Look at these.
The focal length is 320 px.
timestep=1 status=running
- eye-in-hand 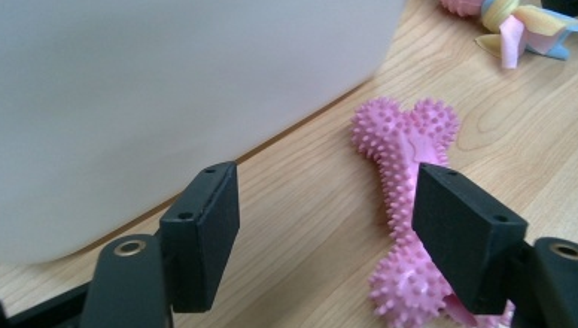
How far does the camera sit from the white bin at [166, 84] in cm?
~11.4cm
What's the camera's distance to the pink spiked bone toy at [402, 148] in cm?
~15.8cm
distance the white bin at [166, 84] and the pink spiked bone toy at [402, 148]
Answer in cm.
~11.1cm
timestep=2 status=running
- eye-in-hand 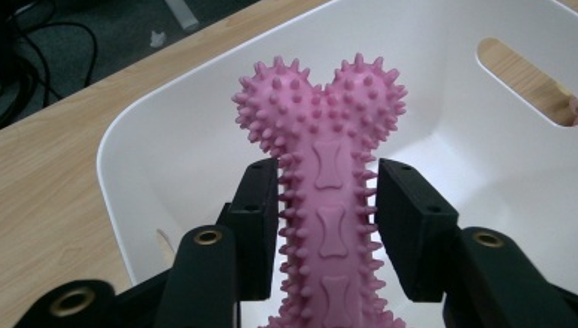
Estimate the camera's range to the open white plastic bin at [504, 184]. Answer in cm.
~26.3cm
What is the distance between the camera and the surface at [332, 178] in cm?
~8.5cm
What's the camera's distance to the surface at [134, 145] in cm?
~17.7cm
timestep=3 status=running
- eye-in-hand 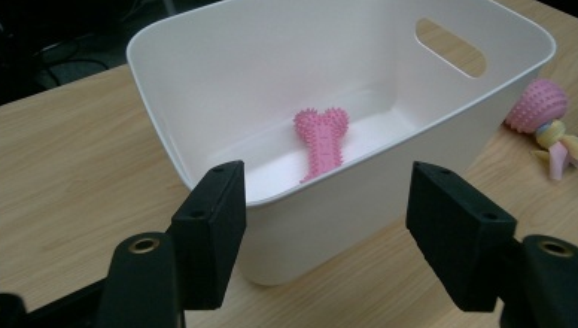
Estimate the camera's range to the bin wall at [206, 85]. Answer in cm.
~29.2cm
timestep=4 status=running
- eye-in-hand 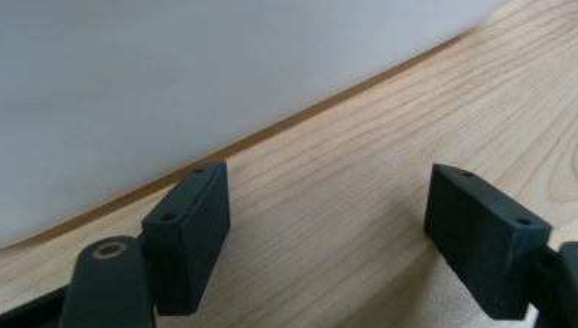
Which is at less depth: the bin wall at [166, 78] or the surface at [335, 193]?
the bin wall at [166, 78]
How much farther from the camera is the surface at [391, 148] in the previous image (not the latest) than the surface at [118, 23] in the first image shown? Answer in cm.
7.5cm
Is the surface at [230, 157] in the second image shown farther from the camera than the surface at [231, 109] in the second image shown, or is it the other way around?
the surface at [230, 157] in the second image shown
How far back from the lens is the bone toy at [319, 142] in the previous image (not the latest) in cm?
~31.4cm
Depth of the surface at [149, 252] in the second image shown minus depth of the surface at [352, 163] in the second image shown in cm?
~6.4cm
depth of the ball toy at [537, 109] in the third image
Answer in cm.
~31.8cm
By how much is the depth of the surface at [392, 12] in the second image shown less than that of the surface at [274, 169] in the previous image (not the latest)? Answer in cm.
10.6cm
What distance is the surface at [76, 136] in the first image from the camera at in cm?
~10.7cm
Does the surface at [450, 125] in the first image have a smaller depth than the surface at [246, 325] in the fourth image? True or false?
false
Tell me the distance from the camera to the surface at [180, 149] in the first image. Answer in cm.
~14.4cm
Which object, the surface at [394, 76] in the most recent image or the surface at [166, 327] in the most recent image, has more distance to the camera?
the surface at [394, 76] in the most recent image
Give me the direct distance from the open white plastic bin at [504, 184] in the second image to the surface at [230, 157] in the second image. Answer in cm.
~22.6cm
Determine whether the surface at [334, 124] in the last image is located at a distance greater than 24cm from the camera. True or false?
false
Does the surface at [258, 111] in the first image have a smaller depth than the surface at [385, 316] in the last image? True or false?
false
